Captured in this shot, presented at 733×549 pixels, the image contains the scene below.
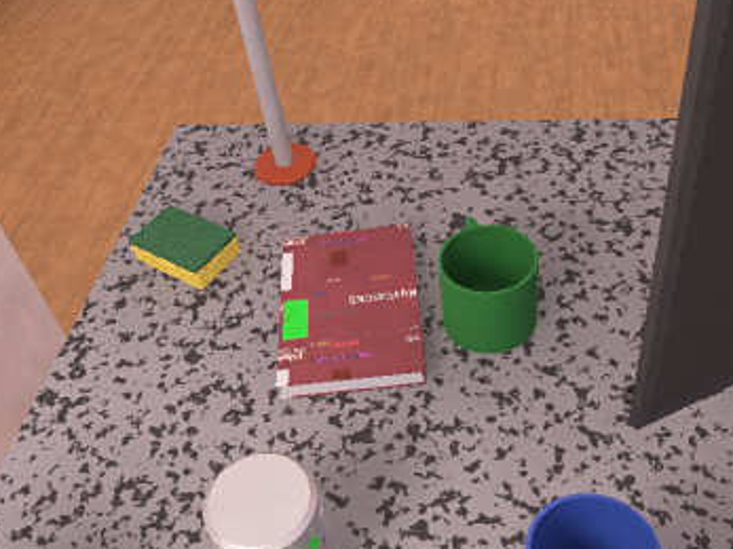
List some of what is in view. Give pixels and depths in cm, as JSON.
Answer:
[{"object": "book", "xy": [349, 313], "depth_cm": 75.6}, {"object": "can", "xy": [273, 535], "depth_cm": 51.1}]

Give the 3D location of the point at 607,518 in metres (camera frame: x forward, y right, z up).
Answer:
(0.508, 0.145, -0.147)

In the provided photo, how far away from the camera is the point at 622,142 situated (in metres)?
0.902

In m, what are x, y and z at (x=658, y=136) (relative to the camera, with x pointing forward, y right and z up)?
(0.902, 0.309, 0.147)

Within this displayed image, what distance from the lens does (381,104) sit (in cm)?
251.5

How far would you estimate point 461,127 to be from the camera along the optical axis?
0.957 metres

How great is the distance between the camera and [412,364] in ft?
2.318

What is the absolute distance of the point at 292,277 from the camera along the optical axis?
0.798m

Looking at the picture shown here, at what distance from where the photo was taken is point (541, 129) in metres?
0.936

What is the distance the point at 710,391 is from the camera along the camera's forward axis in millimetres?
532

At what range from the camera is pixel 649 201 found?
833 millimetres
